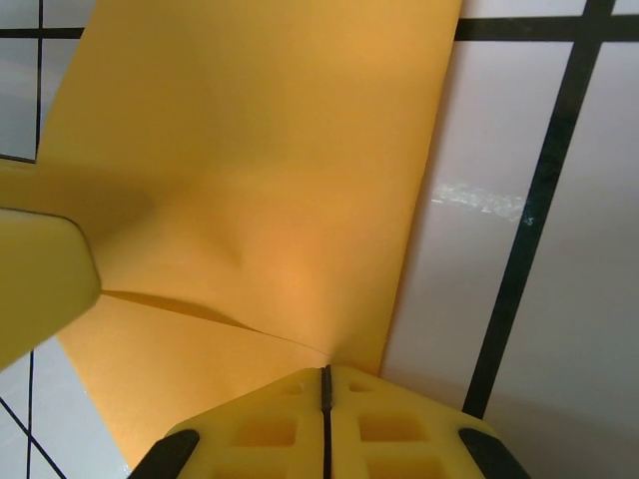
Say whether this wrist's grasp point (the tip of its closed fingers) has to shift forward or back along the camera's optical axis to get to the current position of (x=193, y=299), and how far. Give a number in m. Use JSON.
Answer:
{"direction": "forward", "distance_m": 0.024}

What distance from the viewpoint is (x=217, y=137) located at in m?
0.104

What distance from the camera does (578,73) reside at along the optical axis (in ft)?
0.209

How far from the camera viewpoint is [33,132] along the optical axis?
177 mm

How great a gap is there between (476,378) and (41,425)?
223 mm

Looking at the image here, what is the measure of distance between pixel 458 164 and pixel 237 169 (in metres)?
0.055

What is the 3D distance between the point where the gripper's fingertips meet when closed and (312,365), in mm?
7

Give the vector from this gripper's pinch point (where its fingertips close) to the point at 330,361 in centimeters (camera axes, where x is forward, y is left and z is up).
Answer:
(0.1, -0.1, 0.6)

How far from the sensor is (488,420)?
0.076 meters

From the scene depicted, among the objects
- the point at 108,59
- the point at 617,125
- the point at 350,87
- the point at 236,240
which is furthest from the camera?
the point at 108,59

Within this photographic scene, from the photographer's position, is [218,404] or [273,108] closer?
[273,108]

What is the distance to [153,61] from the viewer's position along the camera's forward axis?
0.377ft

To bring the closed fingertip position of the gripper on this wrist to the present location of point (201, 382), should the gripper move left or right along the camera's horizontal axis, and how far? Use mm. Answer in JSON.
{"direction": "left", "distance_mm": 38}

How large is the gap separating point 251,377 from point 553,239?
3.22 inches

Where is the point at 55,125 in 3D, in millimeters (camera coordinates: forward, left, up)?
(142, 96, 43)

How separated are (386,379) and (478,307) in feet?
0.088

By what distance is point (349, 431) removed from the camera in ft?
0.206

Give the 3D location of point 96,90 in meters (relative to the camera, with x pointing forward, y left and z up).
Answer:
(0.130, 0.074, 0.051)

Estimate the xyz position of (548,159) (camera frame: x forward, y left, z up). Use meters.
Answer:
(0.067, -0.039, 0.014)

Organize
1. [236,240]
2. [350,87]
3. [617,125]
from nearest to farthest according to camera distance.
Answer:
[617,125] → [350,87] → [236,240]

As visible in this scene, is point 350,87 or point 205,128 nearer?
point 350,87

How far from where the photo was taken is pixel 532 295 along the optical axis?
2.76 inches

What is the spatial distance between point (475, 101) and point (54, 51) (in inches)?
6.76

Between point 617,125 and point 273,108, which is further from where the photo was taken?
point 273,108

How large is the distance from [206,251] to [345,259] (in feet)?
0.144

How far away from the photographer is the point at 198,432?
0.206 ft

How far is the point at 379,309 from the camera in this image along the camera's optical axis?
0.087m
